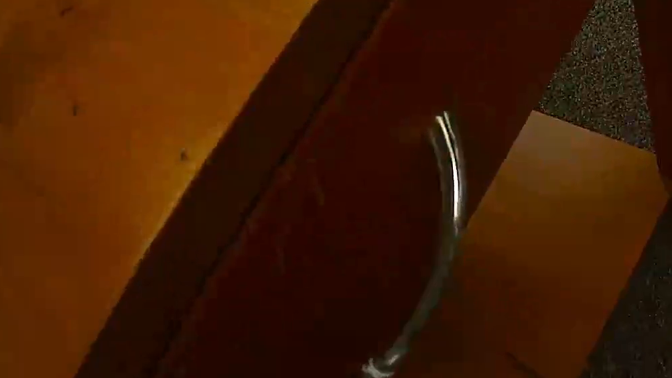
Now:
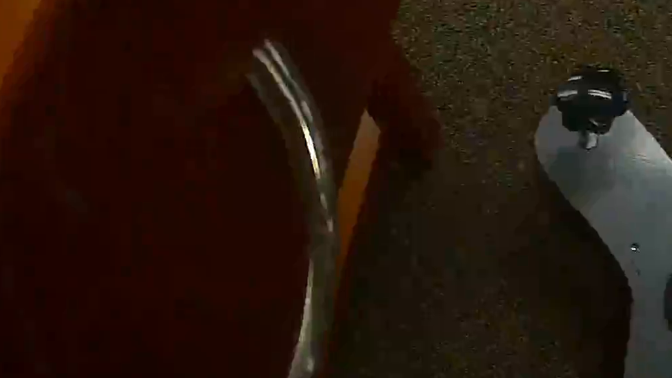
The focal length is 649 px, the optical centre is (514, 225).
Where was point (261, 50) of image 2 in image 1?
moved
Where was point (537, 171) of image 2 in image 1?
out of view
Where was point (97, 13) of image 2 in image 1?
moved
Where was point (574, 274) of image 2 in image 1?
out of view
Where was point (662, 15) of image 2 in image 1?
out of view
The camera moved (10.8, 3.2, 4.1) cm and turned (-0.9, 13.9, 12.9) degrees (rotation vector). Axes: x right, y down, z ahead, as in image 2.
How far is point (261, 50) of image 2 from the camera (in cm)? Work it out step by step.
Match in image 1: it moved, so can't triangulate
Depth by eye ≈ 12.0 cm
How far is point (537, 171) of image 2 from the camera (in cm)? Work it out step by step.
Match in image 1: out of view, so can't triangulate
Depth by eye ≈ 69.4 cm
